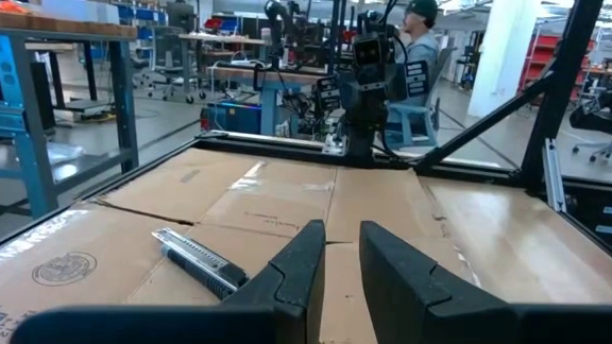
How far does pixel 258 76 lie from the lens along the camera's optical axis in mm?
2462

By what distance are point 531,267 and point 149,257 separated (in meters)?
0.482

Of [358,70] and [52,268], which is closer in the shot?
[52,268]

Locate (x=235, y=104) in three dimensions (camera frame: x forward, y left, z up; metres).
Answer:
(2.758, 0.561, 0.536)

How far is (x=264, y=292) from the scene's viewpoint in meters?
0.062

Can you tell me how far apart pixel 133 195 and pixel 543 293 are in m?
0.567

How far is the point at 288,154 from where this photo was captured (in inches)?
30.88

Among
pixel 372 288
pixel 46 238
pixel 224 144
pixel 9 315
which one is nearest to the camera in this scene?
pixel 372 288

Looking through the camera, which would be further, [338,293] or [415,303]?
[338,293]

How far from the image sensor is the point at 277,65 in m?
2.572

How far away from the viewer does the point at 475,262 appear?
44.6cm

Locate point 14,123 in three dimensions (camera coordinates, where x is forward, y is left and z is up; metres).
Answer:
(1.230, 1.033, 0.171)

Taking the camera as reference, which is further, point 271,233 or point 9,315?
point 271,233

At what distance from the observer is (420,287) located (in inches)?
2.49

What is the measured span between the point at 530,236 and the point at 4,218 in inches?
102.31

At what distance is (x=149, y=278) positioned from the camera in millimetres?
362

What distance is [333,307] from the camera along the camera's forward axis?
0.344 m

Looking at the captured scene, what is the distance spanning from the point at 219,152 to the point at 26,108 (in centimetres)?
92.5

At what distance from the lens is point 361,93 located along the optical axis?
1.969 ft

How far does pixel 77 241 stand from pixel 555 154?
2.703ft

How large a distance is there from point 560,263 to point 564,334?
0.541 metres

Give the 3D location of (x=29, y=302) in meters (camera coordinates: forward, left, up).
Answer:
(0.320, 0.257, -0.121)

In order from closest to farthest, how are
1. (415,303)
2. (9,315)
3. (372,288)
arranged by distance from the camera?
(415,303), (372,288), (9,315)
